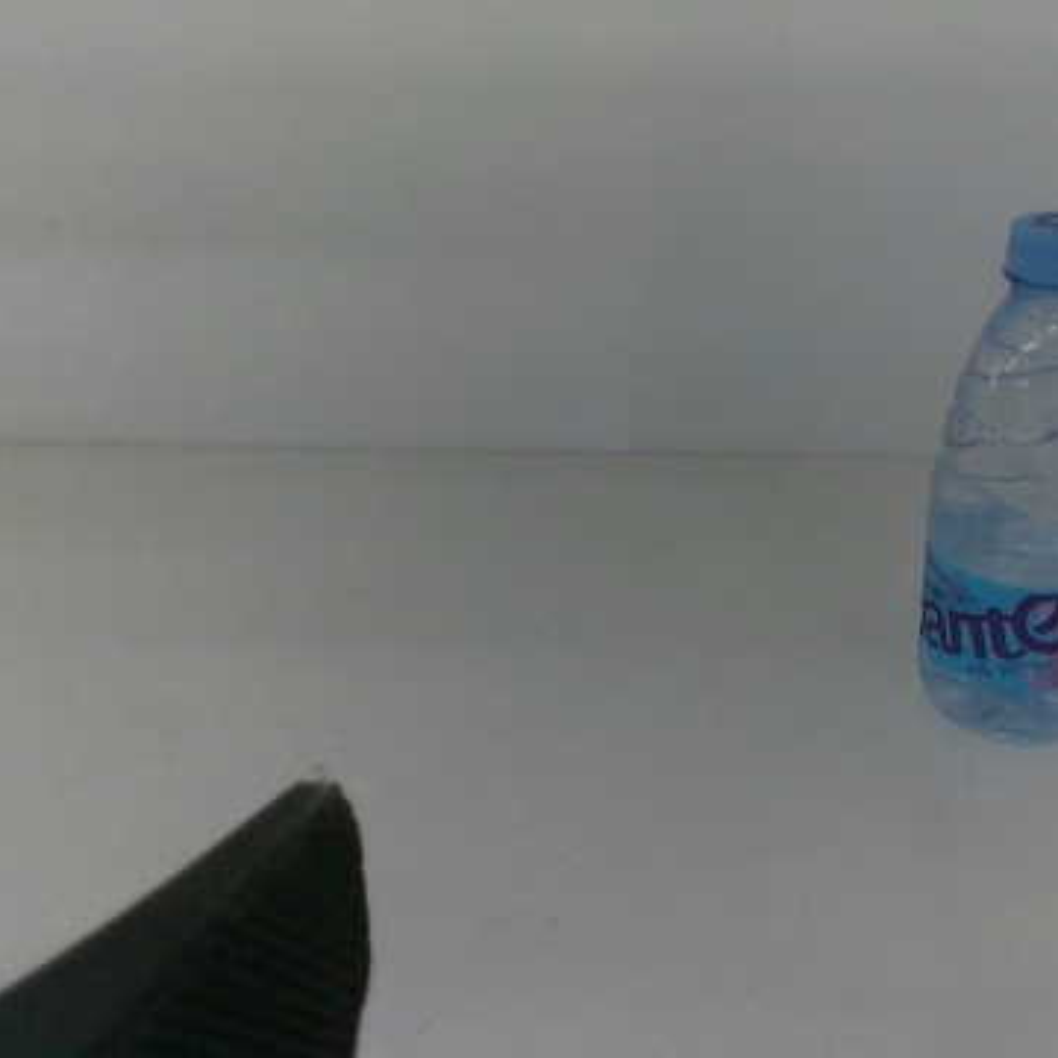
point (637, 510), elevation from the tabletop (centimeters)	0.0
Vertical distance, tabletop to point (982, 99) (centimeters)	17.1
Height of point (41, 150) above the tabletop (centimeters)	14.1
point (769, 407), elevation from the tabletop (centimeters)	2.6
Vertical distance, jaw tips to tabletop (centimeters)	18.8
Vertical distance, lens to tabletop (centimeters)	27.0
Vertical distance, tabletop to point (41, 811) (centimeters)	0.0
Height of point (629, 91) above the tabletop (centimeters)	17.2
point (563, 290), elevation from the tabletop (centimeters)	8.3
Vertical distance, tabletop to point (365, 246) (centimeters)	10.1
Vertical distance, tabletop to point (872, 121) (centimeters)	16.1
